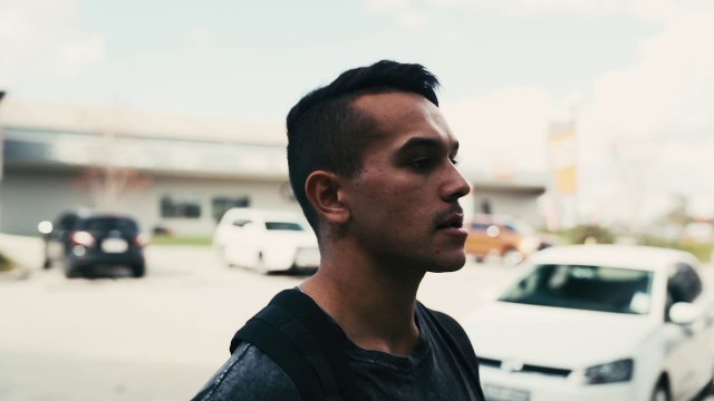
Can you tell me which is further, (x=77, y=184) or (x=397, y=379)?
(x=77, y=184)

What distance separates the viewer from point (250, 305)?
42.4 feet

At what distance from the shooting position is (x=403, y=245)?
1430 millimetres

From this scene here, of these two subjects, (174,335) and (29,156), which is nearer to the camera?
(174,335)

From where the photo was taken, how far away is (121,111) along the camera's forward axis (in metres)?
41.2

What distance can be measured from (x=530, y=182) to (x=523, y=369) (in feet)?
146

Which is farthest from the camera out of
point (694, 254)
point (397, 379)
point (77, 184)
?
point (77, 184)

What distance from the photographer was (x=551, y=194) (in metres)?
45.4

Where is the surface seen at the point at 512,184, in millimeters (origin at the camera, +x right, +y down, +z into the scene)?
(10636, -1106, 48188)

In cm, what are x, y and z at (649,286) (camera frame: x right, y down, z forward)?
(261, 77, 628)

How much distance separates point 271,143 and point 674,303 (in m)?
40.7

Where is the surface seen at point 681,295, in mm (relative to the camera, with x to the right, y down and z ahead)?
(3036, 894, 6605)

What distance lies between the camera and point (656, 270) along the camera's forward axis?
21.0 feet

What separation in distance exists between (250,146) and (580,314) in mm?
39898

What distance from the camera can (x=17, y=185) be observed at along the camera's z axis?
37906 mm

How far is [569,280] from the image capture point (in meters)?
6.74

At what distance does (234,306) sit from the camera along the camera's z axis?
1281 centimetres

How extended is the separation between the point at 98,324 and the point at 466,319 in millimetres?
6696

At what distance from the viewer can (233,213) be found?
2138 centimetres

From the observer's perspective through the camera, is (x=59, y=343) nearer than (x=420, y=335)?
No

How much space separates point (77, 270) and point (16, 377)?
1077 cm

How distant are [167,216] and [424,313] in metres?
41.5

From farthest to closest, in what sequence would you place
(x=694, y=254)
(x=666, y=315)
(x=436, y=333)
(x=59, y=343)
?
(x=694, y=254), (x=59, y=343), (x=666, y=315), (x=436, y=333)
